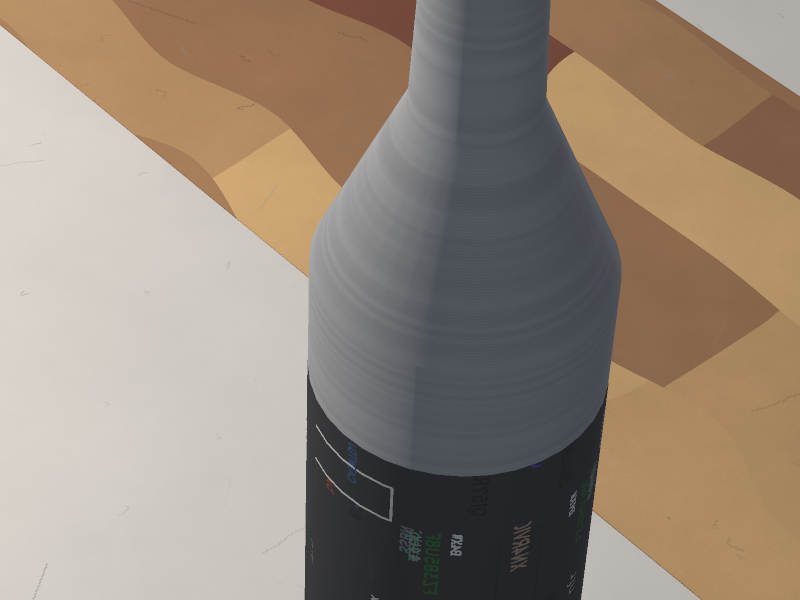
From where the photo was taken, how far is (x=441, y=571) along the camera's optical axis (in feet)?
2.183

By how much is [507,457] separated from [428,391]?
0.031 m

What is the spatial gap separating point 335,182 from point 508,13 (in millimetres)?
370

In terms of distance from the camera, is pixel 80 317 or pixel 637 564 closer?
pixel 637 564

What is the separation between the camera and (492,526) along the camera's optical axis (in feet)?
2.147

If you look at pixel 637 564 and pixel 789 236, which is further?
pixel 789 236

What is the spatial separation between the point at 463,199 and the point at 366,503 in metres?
0.097

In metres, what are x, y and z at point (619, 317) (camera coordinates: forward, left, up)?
(0.893, -0.074, -0.006)

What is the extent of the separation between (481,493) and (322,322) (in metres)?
0.058

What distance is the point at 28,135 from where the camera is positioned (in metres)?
0.950

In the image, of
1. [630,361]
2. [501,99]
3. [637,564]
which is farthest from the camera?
[630,361]

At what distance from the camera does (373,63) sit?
38.76 inches

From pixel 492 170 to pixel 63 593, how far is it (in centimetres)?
26.6

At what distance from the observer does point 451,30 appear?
57.5 centimetres

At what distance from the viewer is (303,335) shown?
2.896 ft

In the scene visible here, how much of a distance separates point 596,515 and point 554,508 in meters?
0.171

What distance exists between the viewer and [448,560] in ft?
2.173

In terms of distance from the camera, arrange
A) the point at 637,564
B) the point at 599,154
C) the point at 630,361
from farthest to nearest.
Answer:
the point at 599,154 > the point at 630,361 > the point at 637,564

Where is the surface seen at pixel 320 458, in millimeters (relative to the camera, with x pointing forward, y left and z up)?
(668, 20, -40)

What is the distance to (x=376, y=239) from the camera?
613 millimetres

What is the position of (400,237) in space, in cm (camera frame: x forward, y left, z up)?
(60.8, 0.0, 1.4)

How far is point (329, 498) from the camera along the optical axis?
67.2cm

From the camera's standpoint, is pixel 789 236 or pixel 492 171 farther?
pixel 789 236
